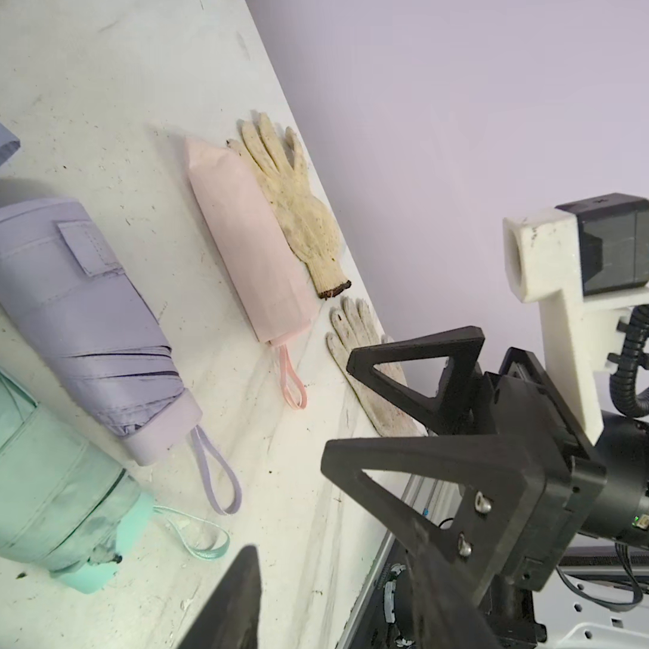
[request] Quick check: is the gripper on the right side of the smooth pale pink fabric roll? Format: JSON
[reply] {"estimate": true}
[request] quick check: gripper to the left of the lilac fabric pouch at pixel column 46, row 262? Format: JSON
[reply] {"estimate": false}
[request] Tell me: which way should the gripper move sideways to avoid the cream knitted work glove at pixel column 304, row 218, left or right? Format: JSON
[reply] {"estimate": "right"}
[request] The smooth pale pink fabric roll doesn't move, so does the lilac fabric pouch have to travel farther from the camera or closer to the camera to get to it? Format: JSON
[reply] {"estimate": "farther"}
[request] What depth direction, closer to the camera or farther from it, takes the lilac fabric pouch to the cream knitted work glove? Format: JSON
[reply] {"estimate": "farther"}
